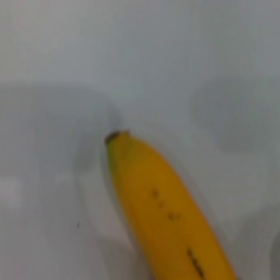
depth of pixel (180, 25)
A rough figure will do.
Roughly 25 cm
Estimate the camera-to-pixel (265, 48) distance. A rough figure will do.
Roughly 27 cm
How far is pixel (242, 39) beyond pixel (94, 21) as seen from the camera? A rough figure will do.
Roughly 4 cm
